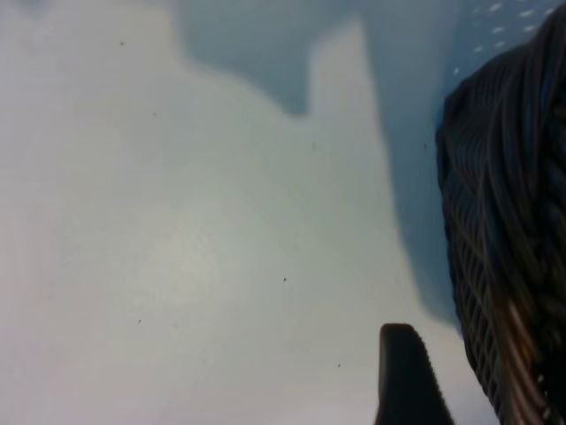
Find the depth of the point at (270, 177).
15.3 centimeters
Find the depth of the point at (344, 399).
19.5 centimeters
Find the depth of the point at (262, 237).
16.2 centimeters
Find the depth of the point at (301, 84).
14.3 centimeters
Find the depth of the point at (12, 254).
15.4 centimeters
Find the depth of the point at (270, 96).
14.3 centimeters
